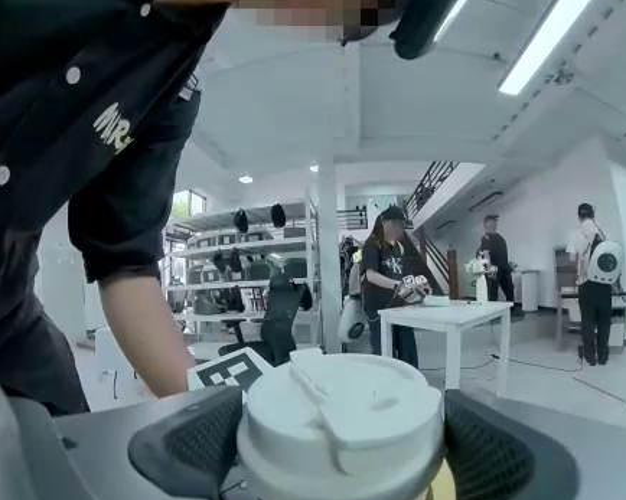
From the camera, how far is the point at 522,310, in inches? 110.7 inches.
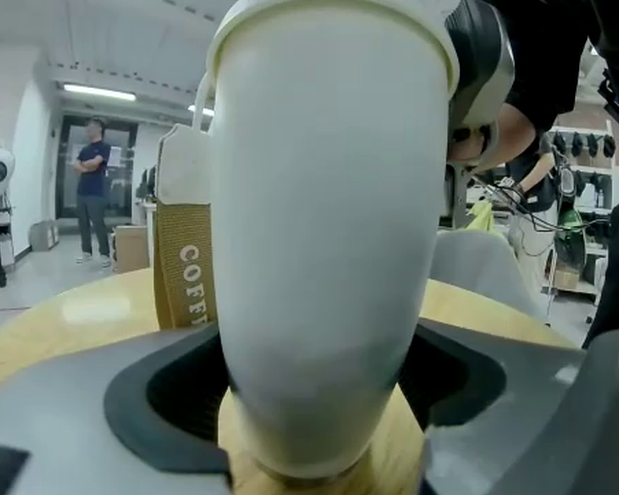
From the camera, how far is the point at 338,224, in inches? 2.5 inches.
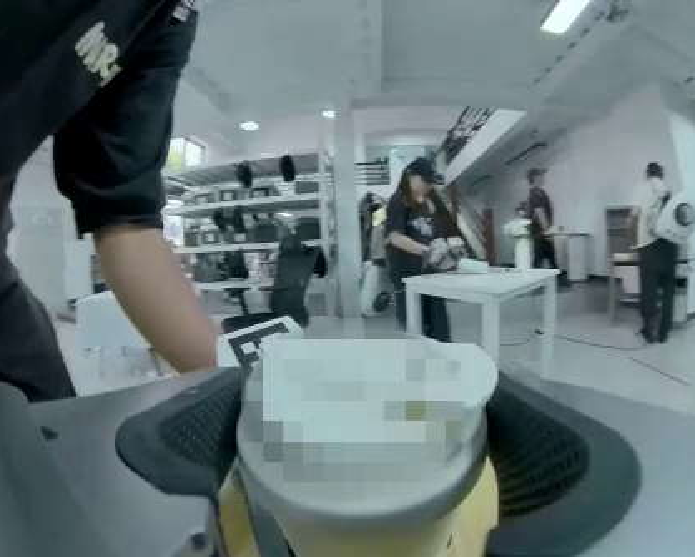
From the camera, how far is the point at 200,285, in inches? 106.3 inches.
